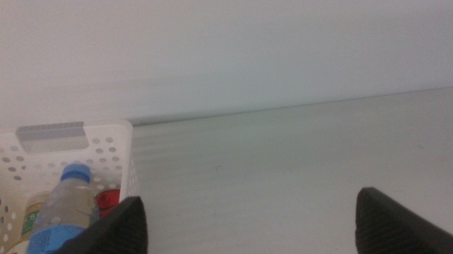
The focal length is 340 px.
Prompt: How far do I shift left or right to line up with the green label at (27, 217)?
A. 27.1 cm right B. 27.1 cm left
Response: B.

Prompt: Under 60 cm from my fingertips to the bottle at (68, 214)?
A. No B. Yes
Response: B.

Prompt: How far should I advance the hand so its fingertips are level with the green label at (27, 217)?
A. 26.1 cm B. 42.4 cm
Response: A.

